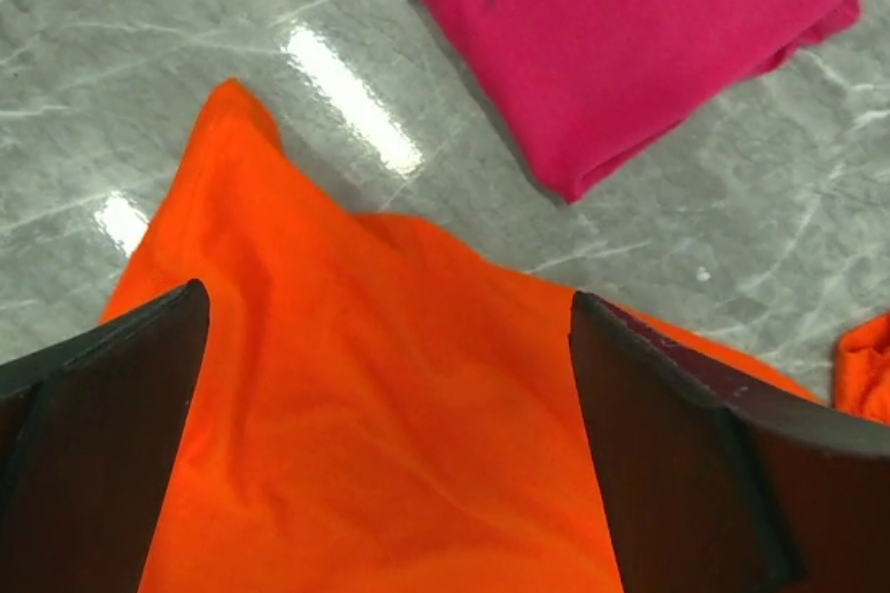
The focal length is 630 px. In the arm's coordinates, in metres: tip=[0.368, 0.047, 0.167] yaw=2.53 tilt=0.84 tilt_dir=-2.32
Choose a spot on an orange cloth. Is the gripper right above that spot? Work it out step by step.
Orange cloth: at (384, 453)
Spot straight below the gripper: (355, 251)
Offset right in the image ≈ 0.015 m
Offset up in the image ≈ -0.101 m
Image right, in the arm's axes = (cos(yaw), sin(yaw)) = (cos(2.53), sin(2.53)) = (-0.819, 0.574)
Image up, in the arm's axes = (-sin(yaw), cos(yaw)) = (-0.574, -0.819)
Move = offset right · image right + offset up · image up = 0.015 · (-0.819, 0.574) + (-0.101) · (-0.574, -0.819) = (0.046, 0.091) m
New position = tip + move = (0.368, 0.047) + (0.046, 0.091) = (0.414, 0.138) m
Length of the move = √(0.046² + 0.091²) = 0.102 m
Lined up (within 0.02 m)? 0.102 ≥ 0.02, so no
